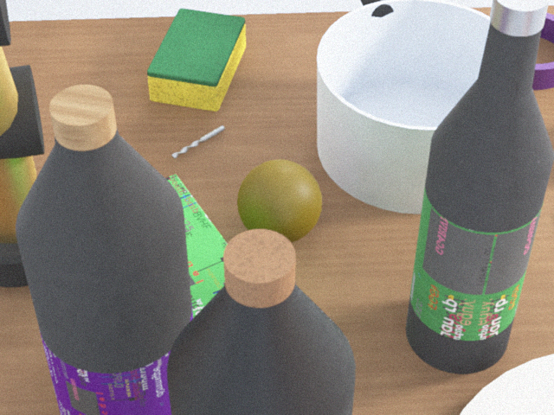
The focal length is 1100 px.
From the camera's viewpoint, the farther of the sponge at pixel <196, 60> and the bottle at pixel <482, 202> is the sponge.
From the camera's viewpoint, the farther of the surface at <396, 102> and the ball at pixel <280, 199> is the surface at <396, 102>.
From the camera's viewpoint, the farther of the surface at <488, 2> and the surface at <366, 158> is the surface at <488, 2>.
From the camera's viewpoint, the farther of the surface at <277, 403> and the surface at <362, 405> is the surface at <362, 405>.
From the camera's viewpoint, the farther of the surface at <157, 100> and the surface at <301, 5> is the surface at <301, 5>.
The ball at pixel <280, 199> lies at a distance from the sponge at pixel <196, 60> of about 0.212 metres.
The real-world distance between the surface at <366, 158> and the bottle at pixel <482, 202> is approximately 0.219 metres.
